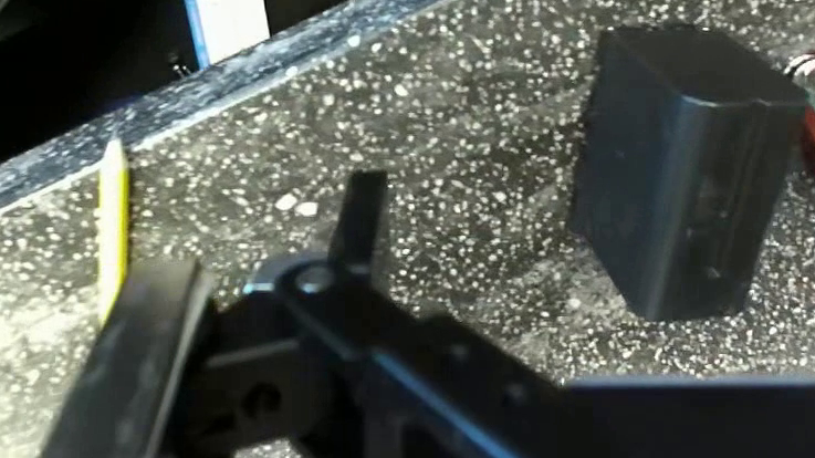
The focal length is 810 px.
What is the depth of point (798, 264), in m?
0.326
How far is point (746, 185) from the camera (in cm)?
22.5
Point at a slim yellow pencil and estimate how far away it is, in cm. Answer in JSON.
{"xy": [112, 199], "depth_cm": 23.8}
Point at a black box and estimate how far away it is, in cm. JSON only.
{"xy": [692, 105], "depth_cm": 21.4}
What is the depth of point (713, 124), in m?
0.214
